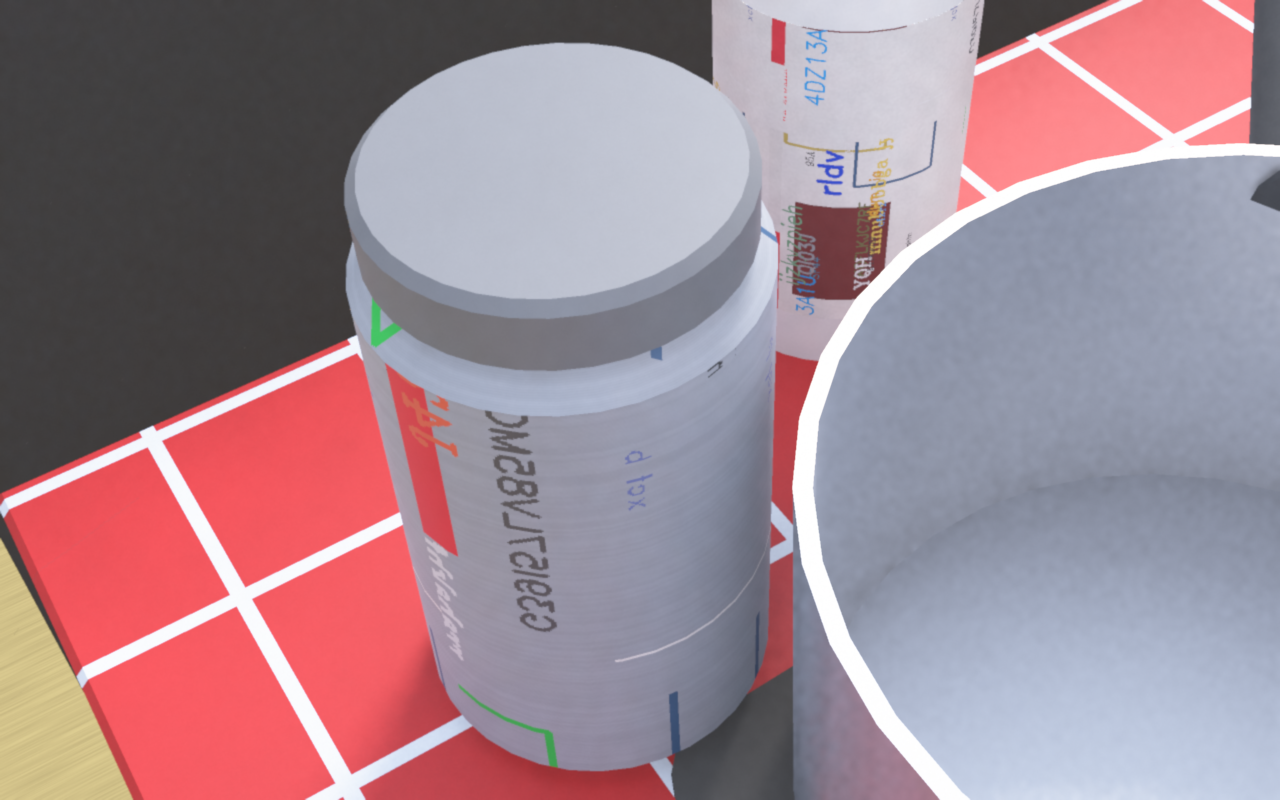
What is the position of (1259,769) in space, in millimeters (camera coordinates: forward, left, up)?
(325, -122, -73)

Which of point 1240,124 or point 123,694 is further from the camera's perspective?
point 1240,124

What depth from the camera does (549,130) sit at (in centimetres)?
26.4

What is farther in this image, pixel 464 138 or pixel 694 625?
pixel 694 625

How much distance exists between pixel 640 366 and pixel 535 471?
0.082ft

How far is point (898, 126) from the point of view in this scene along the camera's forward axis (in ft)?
1.174

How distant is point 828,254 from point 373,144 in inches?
5.83

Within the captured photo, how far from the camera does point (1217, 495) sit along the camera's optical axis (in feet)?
1.217

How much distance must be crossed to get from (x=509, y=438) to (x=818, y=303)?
15.7 cm

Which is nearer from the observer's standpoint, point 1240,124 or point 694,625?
point 694,625

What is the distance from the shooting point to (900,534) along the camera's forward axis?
354 mm

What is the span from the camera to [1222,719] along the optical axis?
13.11 inches

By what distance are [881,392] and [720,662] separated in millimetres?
60

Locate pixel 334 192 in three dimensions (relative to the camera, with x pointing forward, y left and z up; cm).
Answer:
(58.2, 10.8, 7.3)

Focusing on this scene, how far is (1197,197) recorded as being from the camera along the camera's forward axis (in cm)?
31.7

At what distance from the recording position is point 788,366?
1.346ft

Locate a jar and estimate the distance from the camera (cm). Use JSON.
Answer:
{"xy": [575, 391], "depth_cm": 25.0}

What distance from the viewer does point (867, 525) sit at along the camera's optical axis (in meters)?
0.336
